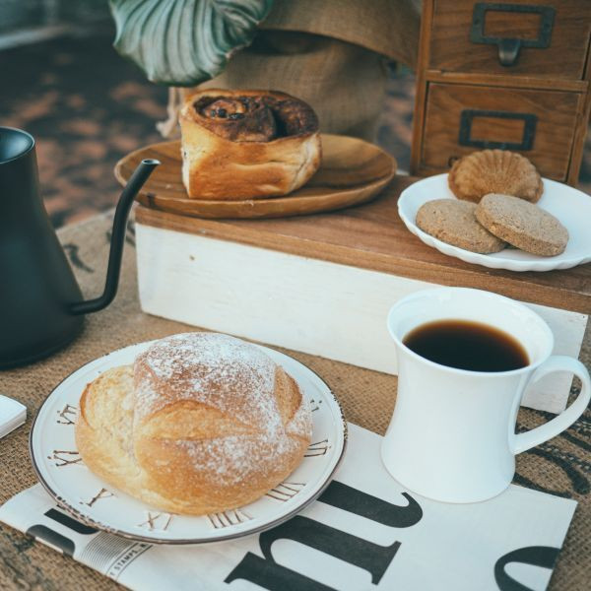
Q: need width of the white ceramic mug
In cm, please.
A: 12.9 cm.
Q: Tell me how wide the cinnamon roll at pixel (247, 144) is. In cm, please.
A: 10.3 cm.
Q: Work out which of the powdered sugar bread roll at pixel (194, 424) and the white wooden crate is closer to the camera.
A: The powdered sugar bread roll.
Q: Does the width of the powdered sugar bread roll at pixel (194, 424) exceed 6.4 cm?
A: Yep.
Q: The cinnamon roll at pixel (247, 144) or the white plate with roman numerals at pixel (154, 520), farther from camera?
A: The cinnamon roll.
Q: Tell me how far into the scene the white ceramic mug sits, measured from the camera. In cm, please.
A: 63.8 cm.
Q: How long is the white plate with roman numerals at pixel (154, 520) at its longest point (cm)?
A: 18.2 cm.
